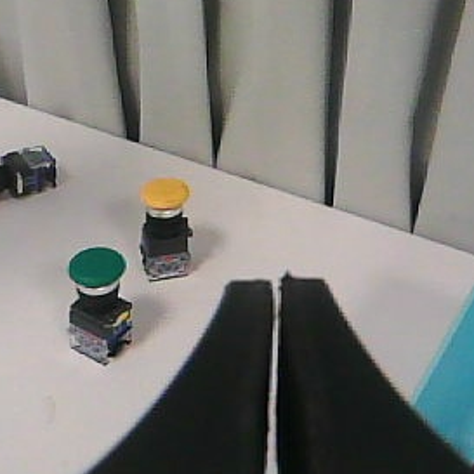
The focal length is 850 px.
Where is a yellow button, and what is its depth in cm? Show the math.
Pixel: (164, 193)
Edge pixels: (141, 193), (188, 193)
Size in pixels = 188 - 141 = 47 px
True size: about 3.6 cm
Depth = focal length * true size / size in pixels = 850 * 3.6 / 47 = 65.1 cm
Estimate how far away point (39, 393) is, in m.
0.585
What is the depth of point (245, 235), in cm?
74.5
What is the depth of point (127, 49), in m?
0.837
